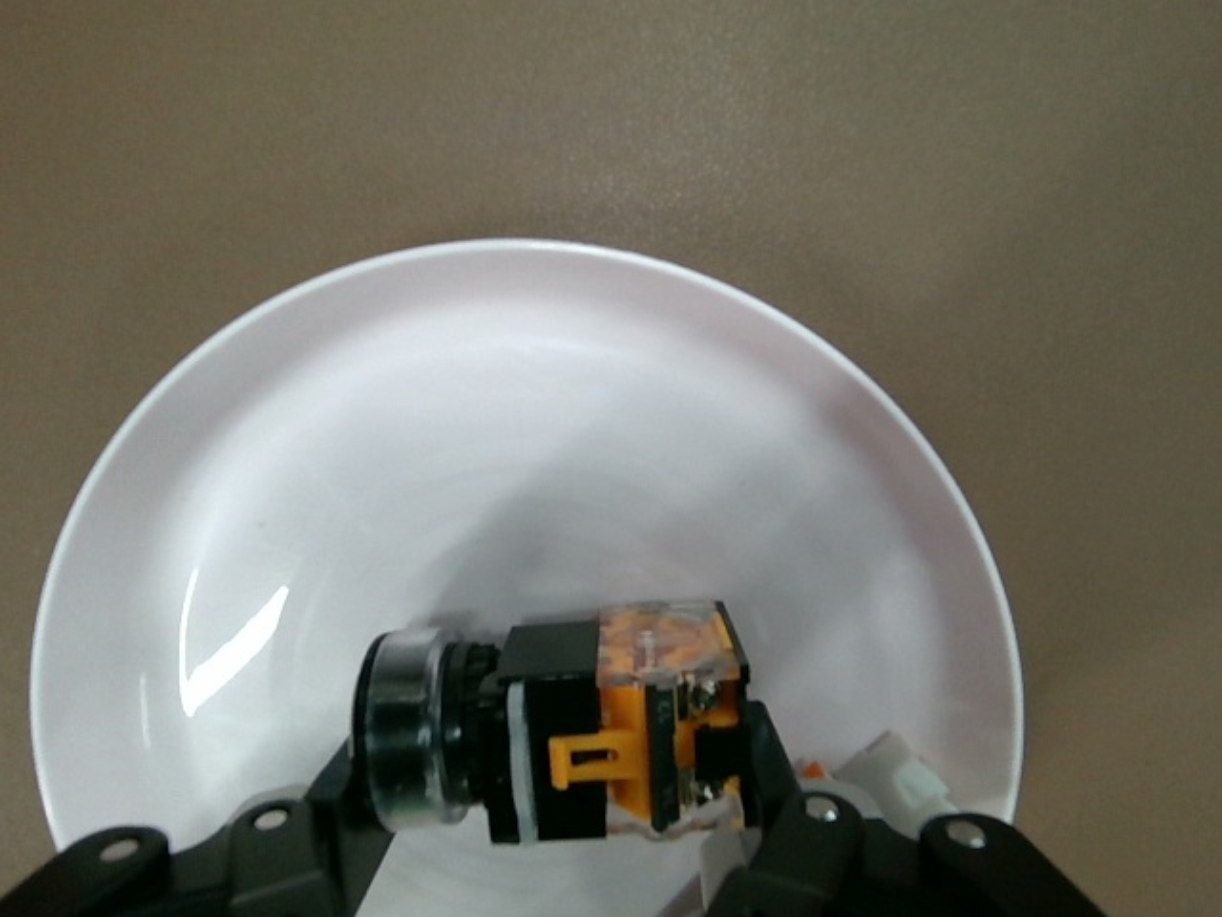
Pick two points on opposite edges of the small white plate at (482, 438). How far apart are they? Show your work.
Actual size ≈ 16.6 cm
Opposite edges: (55, 553), (973, 521)
Apparent size = √((973 - 55)² + (553 - 521)²) = 919 px
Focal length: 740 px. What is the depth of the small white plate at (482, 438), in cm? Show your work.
Distance = focal length × actual size / apparent size = 740 × 16.6 / 919 = 13.4 cm
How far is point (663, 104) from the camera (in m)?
0.141
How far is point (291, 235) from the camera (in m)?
0.147
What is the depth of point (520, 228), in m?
0.145
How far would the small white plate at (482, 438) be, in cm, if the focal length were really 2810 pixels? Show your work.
Distance = focal length × actual size / apparent size = 2810 × 16.6 / 919 = 50.8 cm
